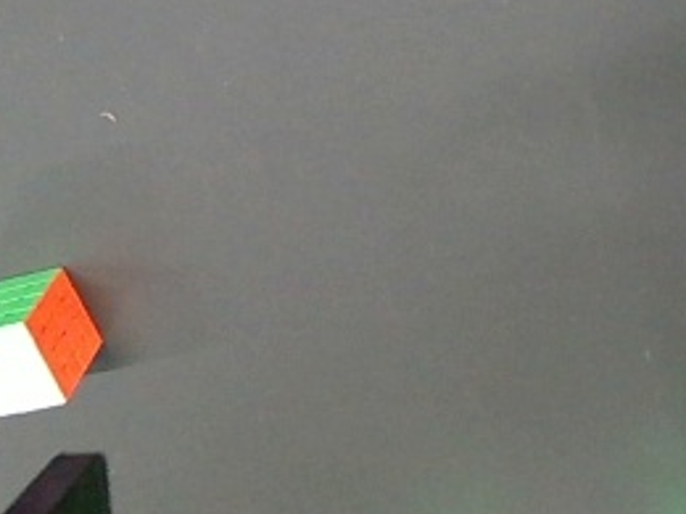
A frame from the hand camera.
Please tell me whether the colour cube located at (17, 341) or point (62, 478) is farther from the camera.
the colour cube located at (17, 341)

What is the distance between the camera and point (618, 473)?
~68.6 cm

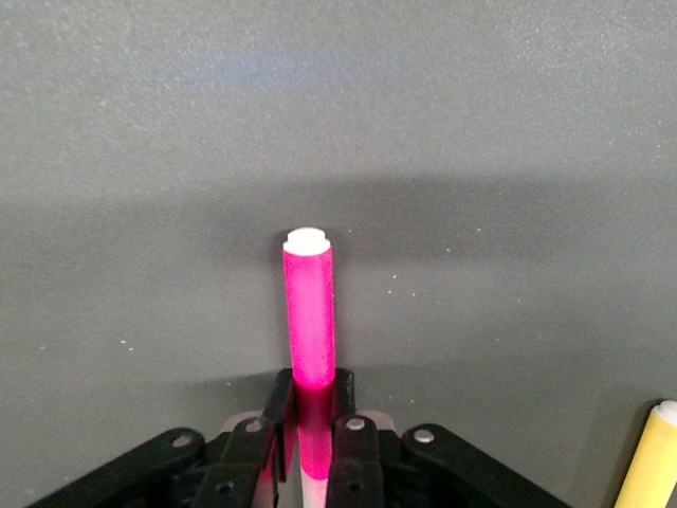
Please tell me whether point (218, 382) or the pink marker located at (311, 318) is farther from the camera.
point (218, 382)

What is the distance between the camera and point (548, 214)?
~14.6 cm

